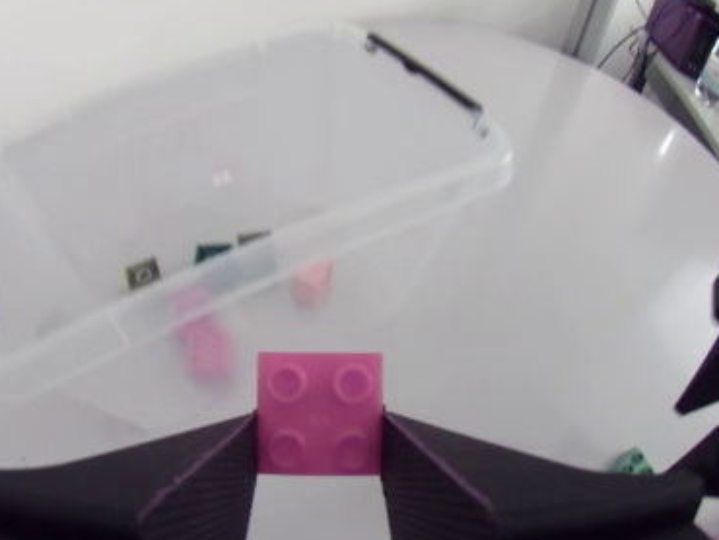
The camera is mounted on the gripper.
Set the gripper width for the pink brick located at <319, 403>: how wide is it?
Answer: About 3.0 cm.
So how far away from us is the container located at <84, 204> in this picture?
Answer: The container located at <84, 204> sits about 28.3 cm away.
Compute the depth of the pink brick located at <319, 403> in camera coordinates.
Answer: Close to 10.4 cm.
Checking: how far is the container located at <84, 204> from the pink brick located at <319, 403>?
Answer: 26.6 cm
